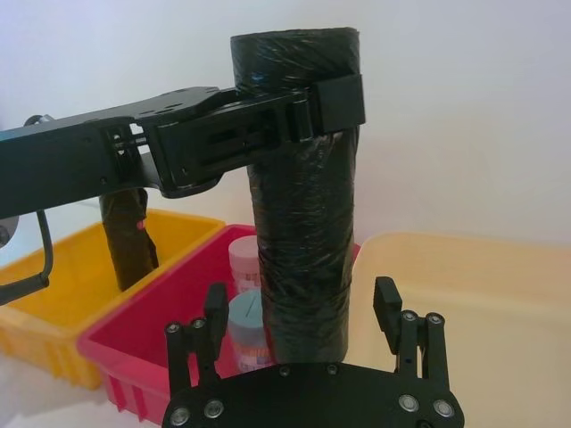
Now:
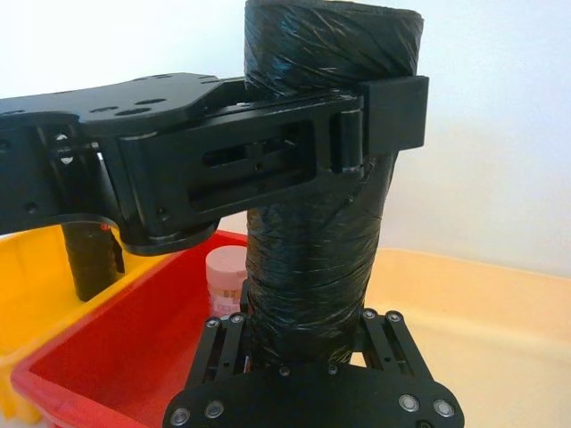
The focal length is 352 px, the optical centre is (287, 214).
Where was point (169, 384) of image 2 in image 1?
hidden
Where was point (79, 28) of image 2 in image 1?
[107, 54]
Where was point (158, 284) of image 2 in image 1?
[188, 272]
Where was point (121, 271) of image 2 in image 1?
[156, 266]
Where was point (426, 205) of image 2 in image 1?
[429, 190]
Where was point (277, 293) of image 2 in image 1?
[272, 245]
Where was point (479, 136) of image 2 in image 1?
[472, 123]
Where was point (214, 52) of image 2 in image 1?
[226, 65]
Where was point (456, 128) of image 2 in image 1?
[450, 117]
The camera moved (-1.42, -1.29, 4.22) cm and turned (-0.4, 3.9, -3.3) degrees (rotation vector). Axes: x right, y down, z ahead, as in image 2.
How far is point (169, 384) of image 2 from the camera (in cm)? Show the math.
In image 1: hidden, so can't triangulate
Depth by eye: about 30.0 cm
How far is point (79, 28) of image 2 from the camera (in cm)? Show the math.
In image 1: (107, 54)
Lens distortion: small
Without the rotation = (107, 54) rotated by (0.4, -3.9, 3.3) degrees = (85, 34)
Parallax in x = 85 - 79 = 6 px, too small to triangulate
Depth by eye: about 49.3 cm
